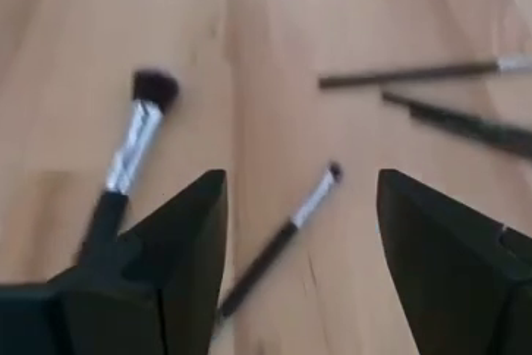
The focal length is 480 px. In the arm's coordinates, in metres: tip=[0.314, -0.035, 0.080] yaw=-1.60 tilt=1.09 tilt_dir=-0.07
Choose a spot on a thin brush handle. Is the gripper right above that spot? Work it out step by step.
Thin brush handle: at (113, 201)
Where the gripper would land: (272, 323)
Offset right in the picture ≈ -0.064 m
Offset up in the picture ≈ 0.041 m
Picture right, in the arm's axes = (cos(yaw), sin(yaw)) = (cos(-1.60), sin(-1.60)) = (-0.029, -1.000)
Picture up, in the arm's axes = (-sin(yaw), cos(yaw)) = (1.000, -0.029)
Move = offset right × picture right + offset up × picture up = -0.064 × (-0.029, -1.000) + 0.041 × (1.000, -0.029) = (0.043, 0.063) m
New position = tip + move = (0.314, -0.035) + (0.043, 0.063) = (0.357, 0.028) m
Distance to move = √(0.043² + 0.063²) = 0.076 m
Lined up (within 0.02 m)? 0.076 ≥ 0.02, so no
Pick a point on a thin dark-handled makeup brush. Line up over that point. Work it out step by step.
Thin dark-handled makeup brush: at (156, 93)
Where the gripper would land: (272, 323)
Offset right in the picture ≈ -0.056 m
Offset up in the picture ≈ 0.099 m
Picture right, in the arm's axes = (cos(yaw), sin(yaw)) = (cos(-1.60), sin(-1.60)) = (-0.029, -1.000)
Picture up, in the arm's axes = (-sin(yaw), cos(yaw)) = (1.000, -0.029)
Move = offset right × picture right + offset up × picture up = -0.056 × (-0.029, -1.000) + 0.099 × (1.000, -0.029) = (0.101, 0.053) m
New position = tip + move = (0.314, -0.035) + (0.101, 0.053) = (0.415, 0.018) m
Distance to move = √(0.101² + 0.053²) = 0.114 m
Lined up to begin with (within 0.02 m)? 0.114 ≥ 0.02, so no
